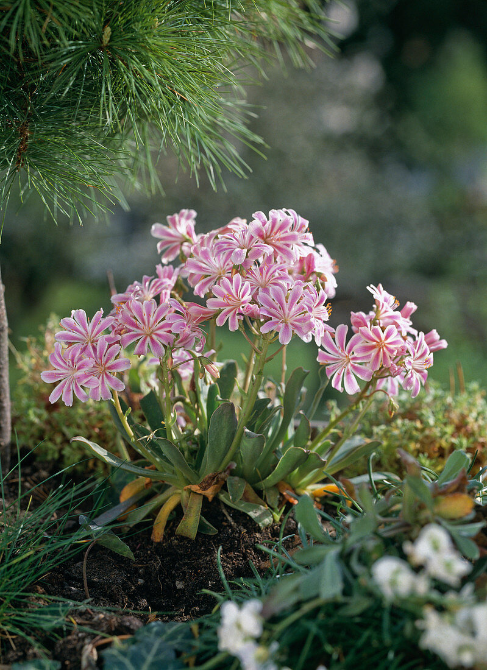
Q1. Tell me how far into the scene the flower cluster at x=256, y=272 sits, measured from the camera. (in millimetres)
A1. About 328 mm

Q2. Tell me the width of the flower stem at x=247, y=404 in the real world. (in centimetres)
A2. About 0.4 cm

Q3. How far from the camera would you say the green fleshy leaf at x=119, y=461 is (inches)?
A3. About 14.2 in

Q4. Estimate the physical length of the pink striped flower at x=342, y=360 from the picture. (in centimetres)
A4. About 3.0 cm

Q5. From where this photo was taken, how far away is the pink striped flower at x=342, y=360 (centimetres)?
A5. About 33.1 cm

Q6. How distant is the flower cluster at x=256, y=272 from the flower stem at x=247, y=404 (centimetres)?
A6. About 6.1 cm

